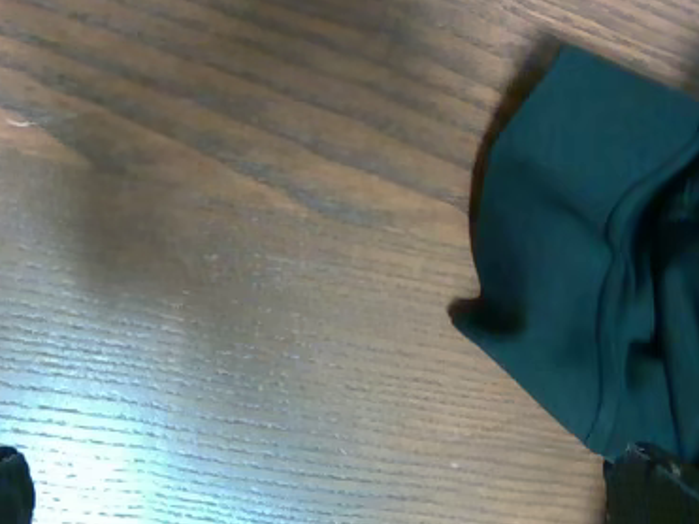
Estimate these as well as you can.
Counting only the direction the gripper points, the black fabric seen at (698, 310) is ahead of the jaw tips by 0.14 m.
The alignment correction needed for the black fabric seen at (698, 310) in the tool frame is 0.15 m right and 0.05 m down.
